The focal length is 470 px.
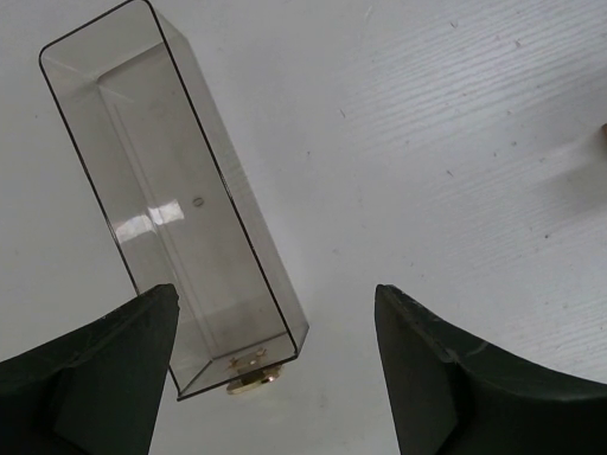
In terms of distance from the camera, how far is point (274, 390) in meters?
0.33

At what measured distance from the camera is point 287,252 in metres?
0.32

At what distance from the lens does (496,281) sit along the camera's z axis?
304 millimetres

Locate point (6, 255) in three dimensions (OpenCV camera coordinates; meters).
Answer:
(-0.228, 0.021, 0.346)

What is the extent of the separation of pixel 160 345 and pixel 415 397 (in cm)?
7.1

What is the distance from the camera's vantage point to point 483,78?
298 mm

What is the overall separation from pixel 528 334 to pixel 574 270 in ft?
0.16

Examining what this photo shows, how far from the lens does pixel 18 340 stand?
0.35 metres

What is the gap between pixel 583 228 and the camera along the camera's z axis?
0.29 meters

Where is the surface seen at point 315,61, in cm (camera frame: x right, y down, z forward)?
(0.8, -11.0, 31.0)

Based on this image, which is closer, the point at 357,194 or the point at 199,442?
the point at 357,194

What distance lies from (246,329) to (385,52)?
20.9 cm

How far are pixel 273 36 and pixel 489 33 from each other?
0.14 meters

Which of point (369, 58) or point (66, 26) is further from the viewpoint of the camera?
point (66, 26)

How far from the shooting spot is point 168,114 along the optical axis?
324 millimetres

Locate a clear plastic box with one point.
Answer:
[163, 178]

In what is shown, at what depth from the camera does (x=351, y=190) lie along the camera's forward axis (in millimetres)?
312

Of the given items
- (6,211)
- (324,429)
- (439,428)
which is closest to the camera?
(439,428)
